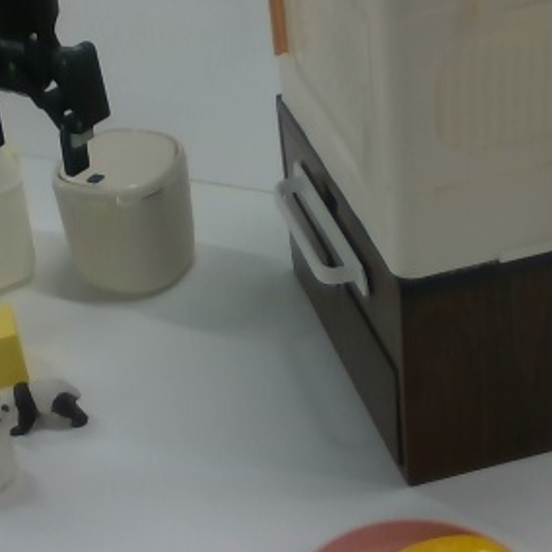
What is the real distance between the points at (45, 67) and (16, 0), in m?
0.054
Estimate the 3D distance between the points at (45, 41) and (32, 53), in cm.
1.3
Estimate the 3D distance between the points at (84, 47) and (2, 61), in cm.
7.1
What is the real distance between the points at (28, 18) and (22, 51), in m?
0.032
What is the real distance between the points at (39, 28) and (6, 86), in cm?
6.5
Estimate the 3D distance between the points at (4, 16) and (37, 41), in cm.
3.2
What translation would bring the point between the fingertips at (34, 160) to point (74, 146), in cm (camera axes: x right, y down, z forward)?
3.7, -0.7, -4.7
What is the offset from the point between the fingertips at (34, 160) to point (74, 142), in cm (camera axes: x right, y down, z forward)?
3.7, -0.9, -4.9
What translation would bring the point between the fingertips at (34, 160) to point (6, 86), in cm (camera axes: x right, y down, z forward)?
-1.5, -5.3, -3.9
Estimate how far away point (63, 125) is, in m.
0.867
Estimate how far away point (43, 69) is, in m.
0.856
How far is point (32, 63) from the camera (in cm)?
85.8
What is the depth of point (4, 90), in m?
0.896
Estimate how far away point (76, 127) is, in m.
0.860
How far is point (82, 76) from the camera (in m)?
0.854
